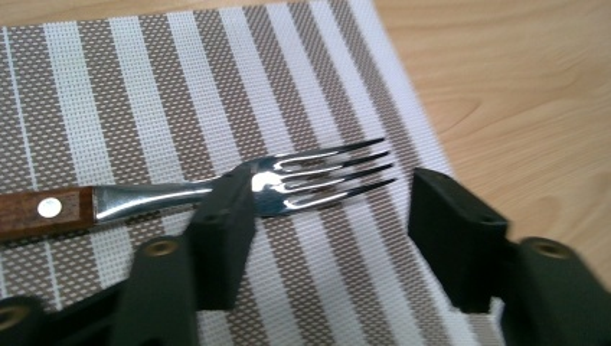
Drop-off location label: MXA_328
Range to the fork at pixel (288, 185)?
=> 12.6 cm
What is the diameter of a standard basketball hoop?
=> A standard basketball hoop is about 46 centimetres (18 inches) in diameter.
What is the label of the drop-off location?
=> The drop-off location label is MXA_328.
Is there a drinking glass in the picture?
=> No, there isn't.
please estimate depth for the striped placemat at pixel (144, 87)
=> 12.5 cm
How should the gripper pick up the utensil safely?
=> Grip it gently across its handle or neck, keeping clear of the pointed tines.
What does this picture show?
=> A fork with a brown handle lies on a striped placemat on a wood-look surface, with dark gripper fingers in the foreground.
